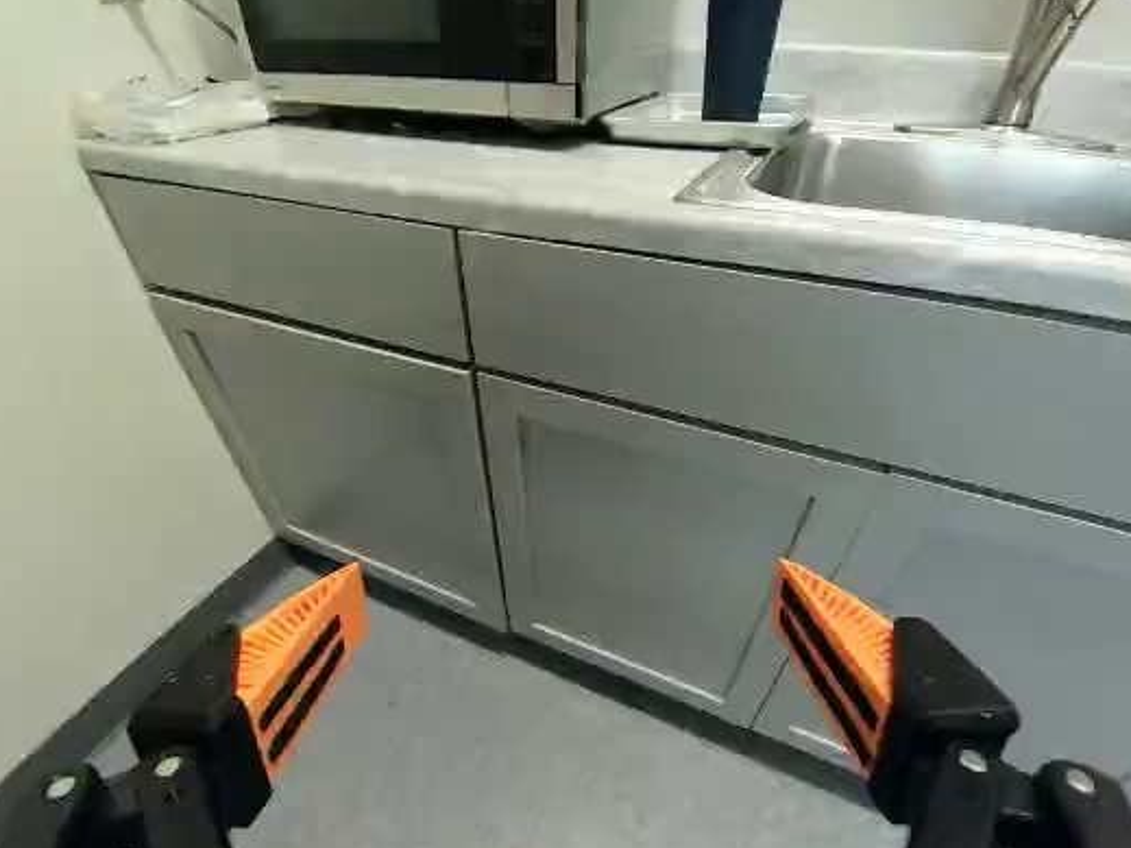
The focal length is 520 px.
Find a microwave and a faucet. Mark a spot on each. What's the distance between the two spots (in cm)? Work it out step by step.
Microwave: pixel (489, 16), depth ≈ 57.1 cm
Faucet: pixel (1040, 42), depth ≈ 59.5 cm
Offset across the image ≈ 65.1 cm
Depth offset = 59.5 − 57.1 = 2.4 cm
Straight-line distance = √(offset across the image² + depth offset²) = √(65.1² + 2.4²) = 65.1 cm
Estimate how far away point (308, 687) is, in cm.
14.4
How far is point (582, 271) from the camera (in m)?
0.49
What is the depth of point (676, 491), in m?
0.62
